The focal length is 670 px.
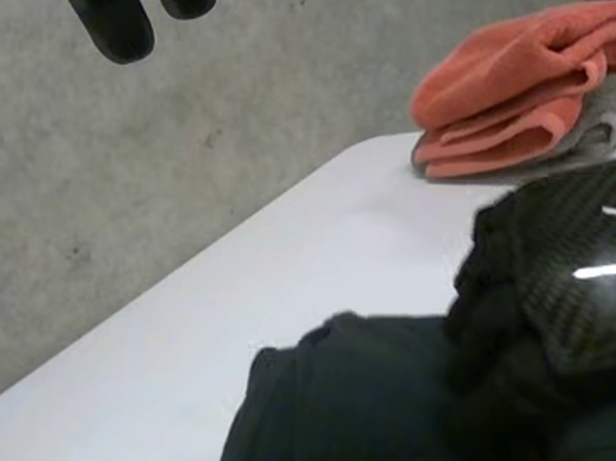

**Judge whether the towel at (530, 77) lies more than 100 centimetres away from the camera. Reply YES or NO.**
NO

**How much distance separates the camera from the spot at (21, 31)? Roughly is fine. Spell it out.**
Sixty-six centimetres

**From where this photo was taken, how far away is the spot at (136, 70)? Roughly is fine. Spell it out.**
Seventy-four centimetres

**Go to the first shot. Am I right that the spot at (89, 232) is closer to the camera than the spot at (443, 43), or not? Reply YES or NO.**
YES

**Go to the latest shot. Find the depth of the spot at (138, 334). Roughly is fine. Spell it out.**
Sixty-four centimetres

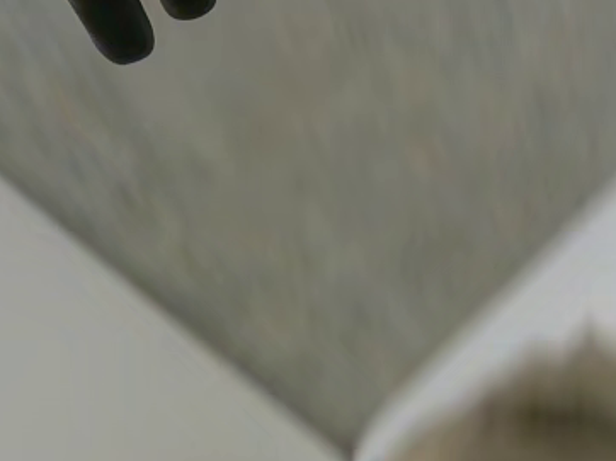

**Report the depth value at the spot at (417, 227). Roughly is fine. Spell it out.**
Fifty-nine centimetres

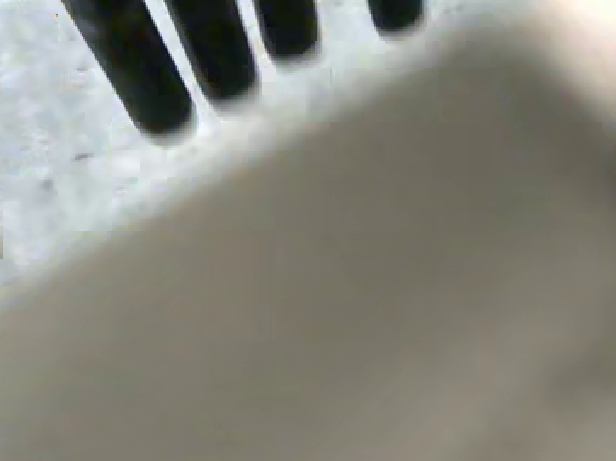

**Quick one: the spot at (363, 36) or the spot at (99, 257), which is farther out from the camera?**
The spot at (363, 36)

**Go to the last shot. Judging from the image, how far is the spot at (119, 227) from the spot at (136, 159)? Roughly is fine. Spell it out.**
Seven centimetres

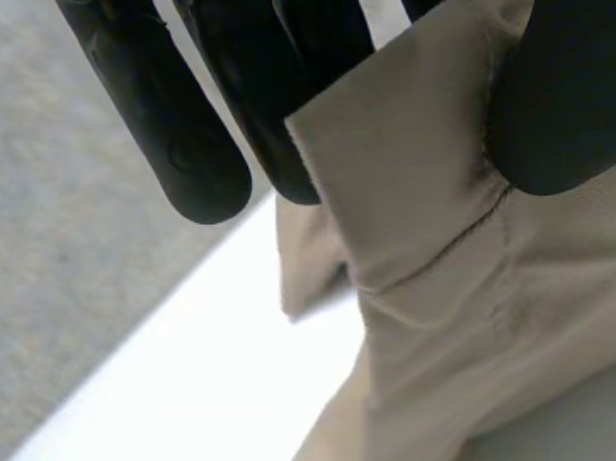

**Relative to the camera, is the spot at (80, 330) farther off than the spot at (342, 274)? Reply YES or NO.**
YES

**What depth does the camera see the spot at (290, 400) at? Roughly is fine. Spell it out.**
Thirty-seven centimetres

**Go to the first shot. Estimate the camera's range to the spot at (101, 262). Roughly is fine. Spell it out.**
Seventy-two centimetres

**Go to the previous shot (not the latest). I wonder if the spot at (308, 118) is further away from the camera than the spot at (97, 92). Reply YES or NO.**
YES

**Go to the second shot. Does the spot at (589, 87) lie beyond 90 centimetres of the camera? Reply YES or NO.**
NO

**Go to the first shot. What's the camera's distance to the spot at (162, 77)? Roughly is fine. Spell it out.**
Seventy-six centimetres

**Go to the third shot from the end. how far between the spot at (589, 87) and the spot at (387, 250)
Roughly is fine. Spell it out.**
Twenty-three centimetres

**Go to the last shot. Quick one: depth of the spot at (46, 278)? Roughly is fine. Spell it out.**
Sixty-six centimetres

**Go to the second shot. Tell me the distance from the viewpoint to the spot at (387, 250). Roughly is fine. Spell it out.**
Sixty centimetres

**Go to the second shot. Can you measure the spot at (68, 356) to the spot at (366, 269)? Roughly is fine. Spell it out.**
Twenty-five centimetres

